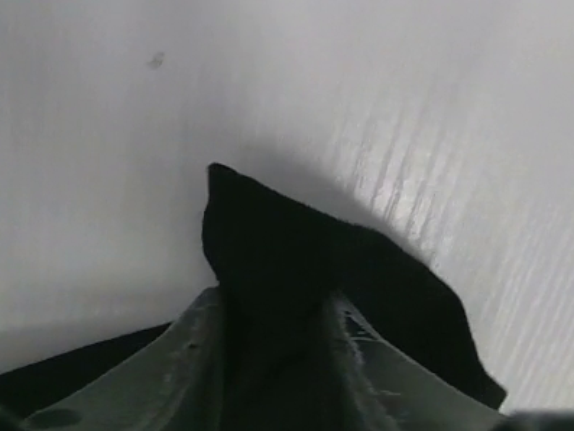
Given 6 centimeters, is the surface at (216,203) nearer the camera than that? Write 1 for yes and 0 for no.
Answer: 0
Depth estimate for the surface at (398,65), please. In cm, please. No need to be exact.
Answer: 14
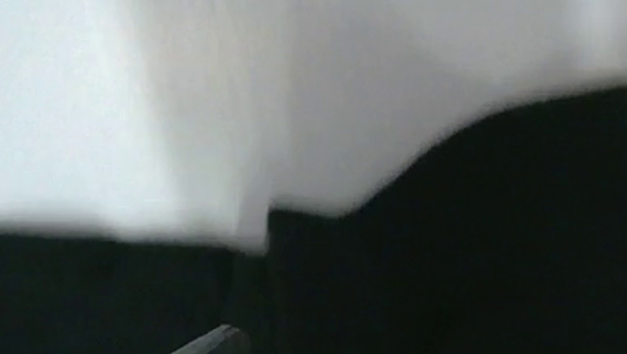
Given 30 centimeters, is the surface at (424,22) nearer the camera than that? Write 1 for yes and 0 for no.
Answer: 1
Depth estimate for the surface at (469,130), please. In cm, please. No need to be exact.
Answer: 19
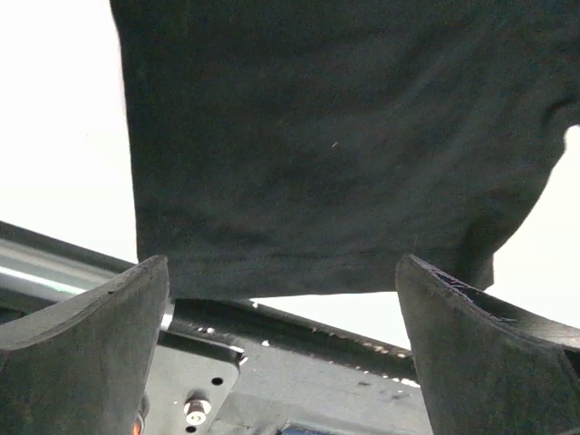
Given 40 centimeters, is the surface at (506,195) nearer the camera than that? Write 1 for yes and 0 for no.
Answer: 1
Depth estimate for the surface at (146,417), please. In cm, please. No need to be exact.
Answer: 21
